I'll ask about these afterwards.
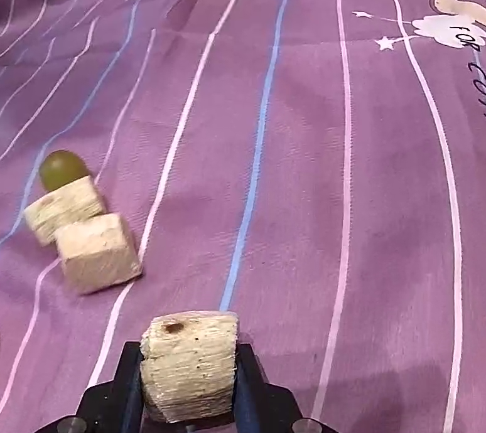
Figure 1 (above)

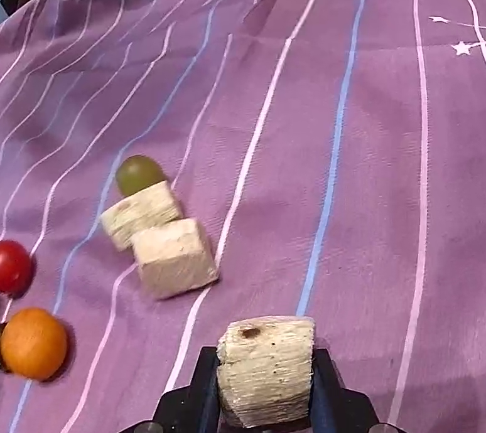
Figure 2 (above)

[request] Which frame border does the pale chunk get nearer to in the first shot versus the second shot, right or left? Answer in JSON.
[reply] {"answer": "left"}
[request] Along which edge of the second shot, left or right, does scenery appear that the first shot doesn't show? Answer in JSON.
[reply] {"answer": "left"}
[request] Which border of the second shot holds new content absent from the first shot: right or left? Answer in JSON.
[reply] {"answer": "left"}
